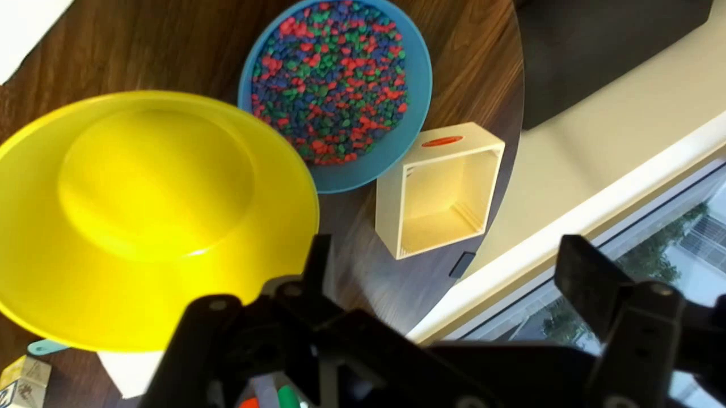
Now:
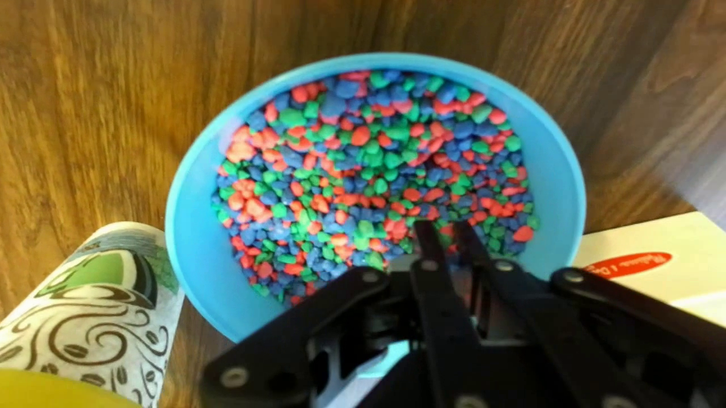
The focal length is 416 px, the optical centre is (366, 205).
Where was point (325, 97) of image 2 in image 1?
[332, 10]
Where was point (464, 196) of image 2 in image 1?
[375, 86]
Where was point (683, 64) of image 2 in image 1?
[464, 37]
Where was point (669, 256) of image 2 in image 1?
[461, 137]
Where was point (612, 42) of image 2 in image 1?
[437, 20]
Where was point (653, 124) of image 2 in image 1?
[453, 67]
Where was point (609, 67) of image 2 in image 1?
[435, 32]
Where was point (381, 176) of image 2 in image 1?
[340, 65]
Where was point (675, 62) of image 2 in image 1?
[461, 35]
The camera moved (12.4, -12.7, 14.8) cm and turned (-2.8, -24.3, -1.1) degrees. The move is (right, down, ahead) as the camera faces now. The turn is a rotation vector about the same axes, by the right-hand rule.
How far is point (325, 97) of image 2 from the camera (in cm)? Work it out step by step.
In image 1: (332, 10)
Lens distortion: small
Corrected for the turn = (332, 10) rotated by (2.8, 24.3, 1.1) degrees = (520, -27)
Shift in x = 520 - 325 = 195 px
Pixels from centre = 520 - 366 = 154 px
Depth = (focal length * move right - pixels from centre * move ahead) / shift = (416 * 12.4 - 154 * 14.8) / 195 = (5158.4 - 2279.2) / 195 = 2879.2 / 195 = 14.8 cm
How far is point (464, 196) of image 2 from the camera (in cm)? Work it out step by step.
In image 1: (375, 86)
Lens distortion: small
Corrected for the turn = (375, 86) rotated by (2.8, 24.3, 1.1) degrees = (570, 51)
Shift in y = 51 - 196 = -145 px
Pixels from centre = 51 - 205 = -154 px
Depth = (focal length * move down - pixels from centre * move ahead) / shift = (416 * (-12.7) - (-154) * 14.8) / (-145) = (-5283.2 - (-2279.2)) / (-145) = -3004 / (-145) = 20.7 cm
